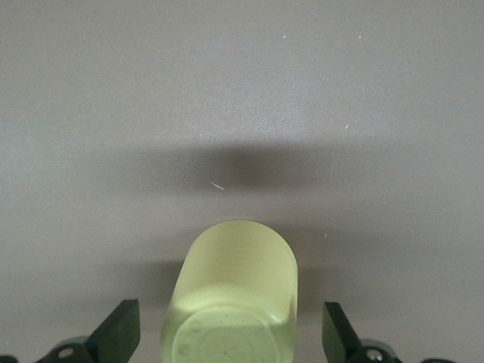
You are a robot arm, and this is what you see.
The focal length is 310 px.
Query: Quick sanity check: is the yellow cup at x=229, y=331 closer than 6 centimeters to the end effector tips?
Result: yes
